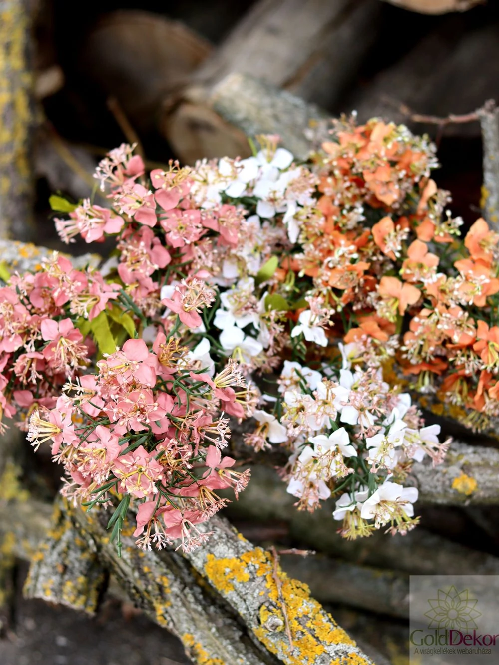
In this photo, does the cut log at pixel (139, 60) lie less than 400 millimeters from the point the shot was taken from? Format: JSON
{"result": false}
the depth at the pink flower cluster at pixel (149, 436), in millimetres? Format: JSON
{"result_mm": 440}
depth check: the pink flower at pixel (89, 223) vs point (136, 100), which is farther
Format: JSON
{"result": "point (136, 100)"}
